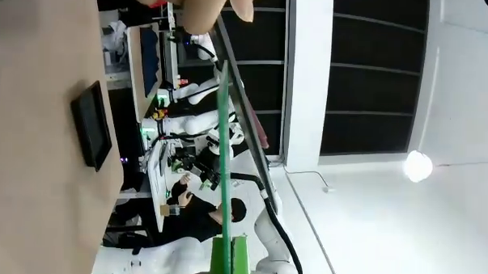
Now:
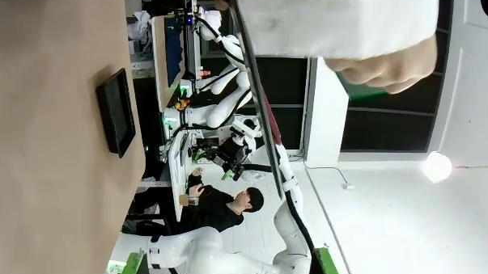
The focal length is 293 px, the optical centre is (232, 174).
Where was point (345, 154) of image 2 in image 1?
[325, 158]
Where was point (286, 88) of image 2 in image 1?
[264, 94]
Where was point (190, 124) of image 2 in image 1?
[168, 134]
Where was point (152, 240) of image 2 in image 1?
[133, 252]
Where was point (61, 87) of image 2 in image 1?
[35, 103]
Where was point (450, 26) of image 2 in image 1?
[426, 26]
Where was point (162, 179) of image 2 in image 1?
[142, 190]
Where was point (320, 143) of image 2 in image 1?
[299, 148]
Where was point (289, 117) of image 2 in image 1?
[267, 123]
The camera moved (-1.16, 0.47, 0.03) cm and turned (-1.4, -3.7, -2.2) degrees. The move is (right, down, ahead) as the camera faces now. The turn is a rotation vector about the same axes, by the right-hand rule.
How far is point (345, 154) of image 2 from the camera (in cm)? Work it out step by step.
Match in image 1: (325, 158)
Lens distortion: too large to triangulate
Depth by eye ≈ 534.6 cm
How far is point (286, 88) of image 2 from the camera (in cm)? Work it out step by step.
Match in image 1: (264, 94)
Lens distortion: small
With the camera's turn undone = (264, 94) rotated by (1.4, 3.7, 2.2) degrees = (287, 87)
Shift in x = 287 - 286 = 1 px, too small to triangulate
Depth by eye ≈ 472.2 cm
